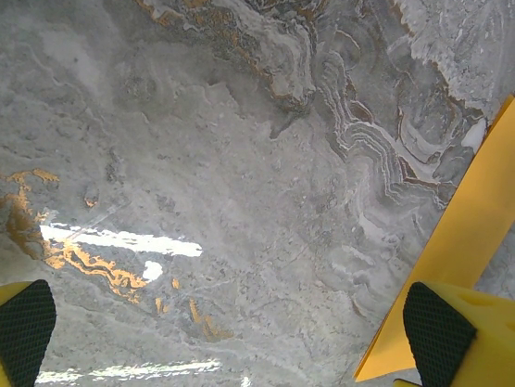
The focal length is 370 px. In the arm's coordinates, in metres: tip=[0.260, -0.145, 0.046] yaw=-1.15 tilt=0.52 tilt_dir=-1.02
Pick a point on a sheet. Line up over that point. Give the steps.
Sheet: at (469, 238)
Spot straight below the gripper: (175, 235)
Offset right in the picture: about 0.199 m
Offset up in the picture: about -0.066 m
Picture right, in the arm's axes = (cos(yaw), sin(yaw)) = (cos(-1.15), sin(-1.15)) = (0.408, -0.913)
Picture up, in the arm's axes = (-sin(yaw), cos(yaw)) = (0.913, 0.408)
Move = offset right * picture right + offset up * picture up = 0.199 * (0.408, -0.913) + (-0.066) * (0.913, 0.408) = (0.021, -0.209) m
Goal = tip + move = (0.260, -0.145) + (0.021, -0.209) = (0.281, -0.354) m
Distance to move = sqrt(0.021^2 + (-0.209)^2) = 0.210 m
Lined up before the move (within 0.02 m)? 0.210 >= 0.02, so no
